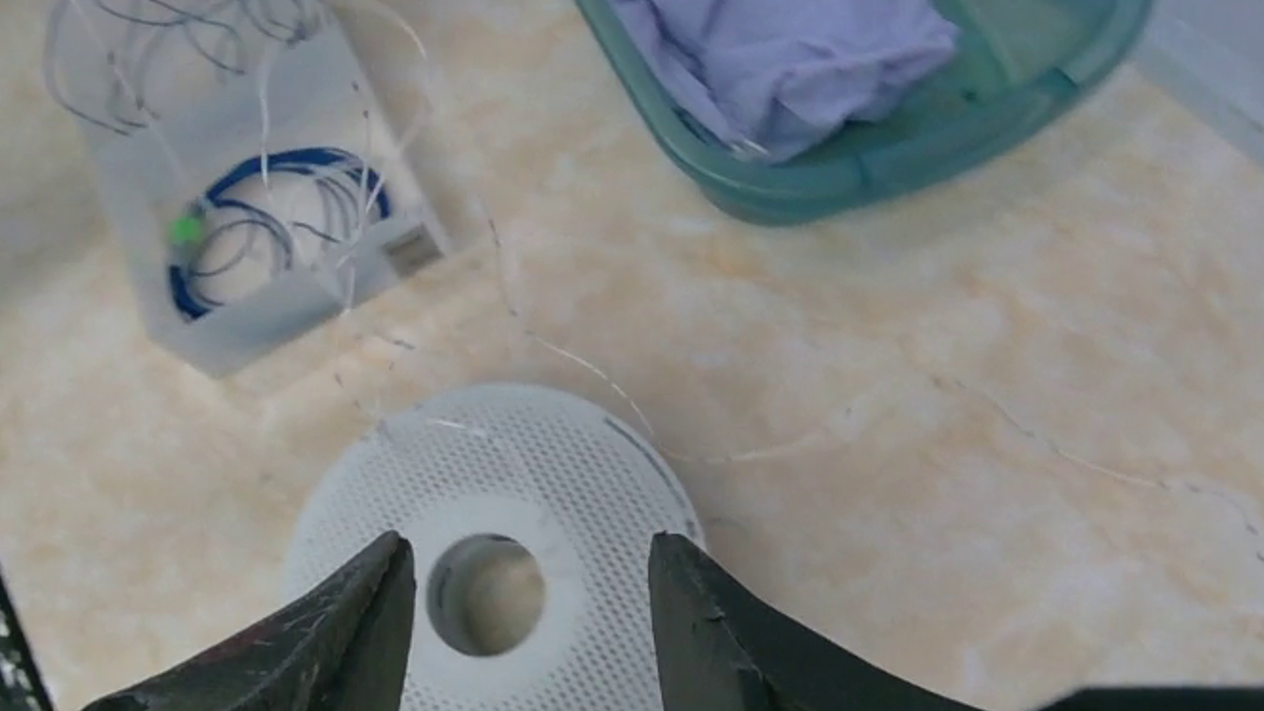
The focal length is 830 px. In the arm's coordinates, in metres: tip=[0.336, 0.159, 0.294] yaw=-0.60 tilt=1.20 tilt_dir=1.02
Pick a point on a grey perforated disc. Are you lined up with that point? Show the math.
Grey perforated disc: at (504, 464)
Spot straight below the gripper: (609, 644)
Gap right in the image ≈ -0.047 m
Gap up in the image ≈ 0.082 m
Image right, in the arm's axes = (cos(yaw), sin(yaw)) = (cos(-0.60), sin(-0.60)) = (0.825, -0.565)
Image up, in the arm's axes = (-sin(yaw), cos(yaw)) = (0.565, 0.825)
Move = gap right × image right + gap up × image up = -0.047 × (0.825, -0.565) + 0.082 × (0.565, 0.825) = (0.008, 0.094) m
Target = tip + move = (0.336, 0.159) + (0.008, 0.094) = (0.344, 0.253) m
Distance to move = √(0.008² + 0.094²) = 0.094 m
Lined up (within 0.02 m)? 0.094 ≥ 0.02, so no
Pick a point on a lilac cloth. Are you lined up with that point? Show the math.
Lilac cloth: at (790, 54)
Spot straight below the gripper: (609, 644)
Gap right in the image ≈ 0.100 m
Gap up in the image ≈ 0.291 m
Image right, in the arm's axes = (cos(yaw), sin(yaw)) = (cos(-0.60), sin(-0.60)) = (0.825, -0.565)
Image up, in the arm's axes = (-sin(yaw), cos(yaw)) = (0.565, 0.825)
Move = gap right × image right + gap up × image up = 0.100 × (0.825, -0.565) + 0.291 × (0.565, 0.825) = (0.247, 0.184) m
Target = tip + move = (0.336, 0.159) + (0.247, 0.184) = (0.583, 0.343) m
Distance to move = √(0.247² + 0.184²) = 0.308 m
Lined up (within 0.02 m)? 0.308 ≥ 0.02, so no
